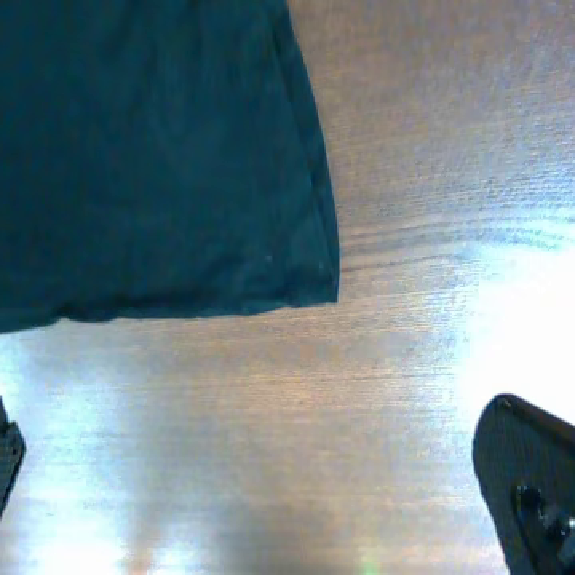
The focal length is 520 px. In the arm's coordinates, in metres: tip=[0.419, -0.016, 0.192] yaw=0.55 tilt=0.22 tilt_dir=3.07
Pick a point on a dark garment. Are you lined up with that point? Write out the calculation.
Dark garment: pixel (27, 162)
Going straight down, the gripper lands at: (312, 240)
Error right in the image ≈ -0.168 m
Error up in the image ≈ 0.040 m
Image right, in the arm's axes = (cos(yaw), sin(yaw)) = (cos(0.55), sin(0.55)) = (0.853, 0.523)
Image up, in the arm's axes = (-sin(yaw), cos(yaw)) = (-0.523, 0.853)
Move = error right * image right + error up * image up = -0.168 * (0.853, 0.523) + 0.040 * (-0.523, 0.853) = (-0.164, -0.054) m
New position = tip + move = (0.419, -0.016) + (-0.164, -0.054) = (0.255, -0.070) m
Distance to move = sqrt((-0.164)^2 + (-0.054)^2) = 0.173 m
Lined up (within 0.02 m)? 0.173 >= 0.02, so no
